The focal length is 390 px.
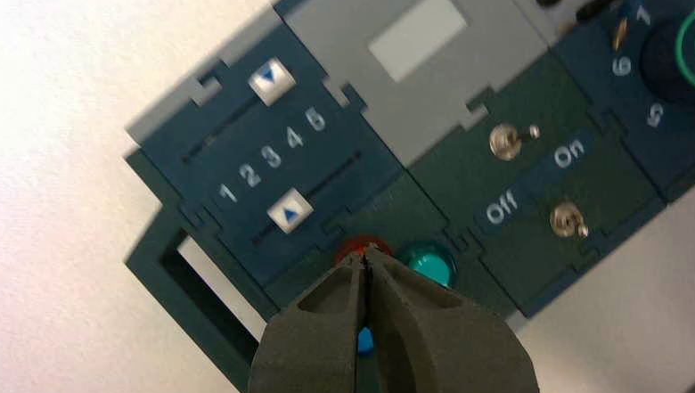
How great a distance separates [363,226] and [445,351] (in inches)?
5.16

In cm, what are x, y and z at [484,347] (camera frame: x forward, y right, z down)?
(7.3, 2.6, 2.9)

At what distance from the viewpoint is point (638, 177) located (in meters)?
0.209

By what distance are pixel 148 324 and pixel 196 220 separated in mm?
143

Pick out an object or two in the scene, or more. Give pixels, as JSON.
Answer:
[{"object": "red button", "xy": [351, 247]}]

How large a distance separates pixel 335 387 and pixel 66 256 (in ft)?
0.972

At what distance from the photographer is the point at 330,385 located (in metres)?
0.069

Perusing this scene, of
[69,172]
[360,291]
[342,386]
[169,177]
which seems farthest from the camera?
[69,172]

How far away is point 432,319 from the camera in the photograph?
83 mm

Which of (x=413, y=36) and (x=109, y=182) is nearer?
(x=413, y=36)

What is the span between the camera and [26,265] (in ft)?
0.913

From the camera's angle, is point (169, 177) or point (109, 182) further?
point (109, 182)

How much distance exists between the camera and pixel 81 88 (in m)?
0.274

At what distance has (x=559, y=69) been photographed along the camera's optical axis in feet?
0.668

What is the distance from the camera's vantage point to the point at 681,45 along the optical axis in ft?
0.612

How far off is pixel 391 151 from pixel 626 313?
0.249m

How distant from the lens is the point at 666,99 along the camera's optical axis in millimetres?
204

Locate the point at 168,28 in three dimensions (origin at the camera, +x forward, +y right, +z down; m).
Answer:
(0.275, -0.129, -0.121)
